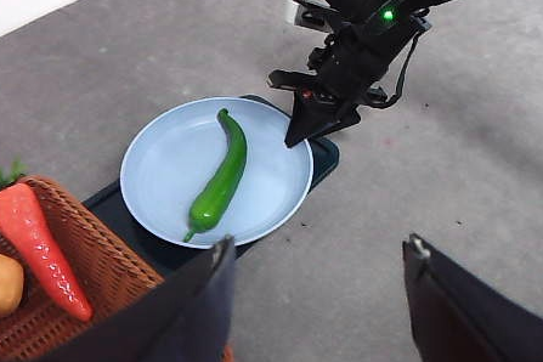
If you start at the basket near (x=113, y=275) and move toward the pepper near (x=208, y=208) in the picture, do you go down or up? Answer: Up
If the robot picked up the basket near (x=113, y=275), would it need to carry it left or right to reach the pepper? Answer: Right
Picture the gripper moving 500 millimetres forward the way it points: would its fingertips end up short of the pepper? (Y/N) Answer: N
